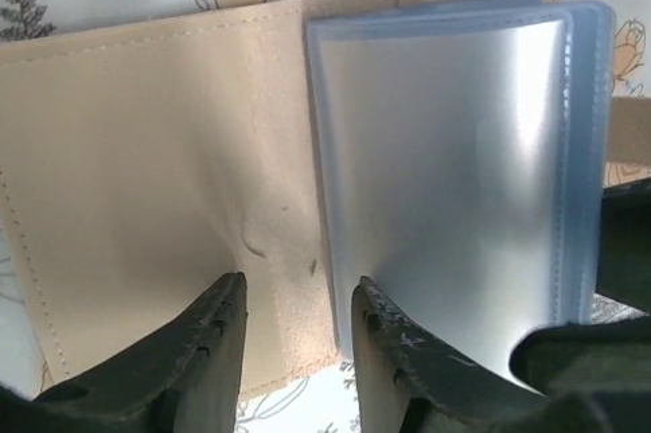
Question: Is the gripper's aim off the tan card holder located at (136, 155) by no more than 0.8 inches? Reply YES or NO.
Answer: NO.

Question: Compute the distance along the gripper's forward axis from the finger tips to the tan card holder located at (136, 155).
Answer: 1.2 centimeters.

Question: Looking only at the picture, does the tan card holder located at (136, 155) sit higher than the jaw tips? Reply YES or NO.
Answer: YES.

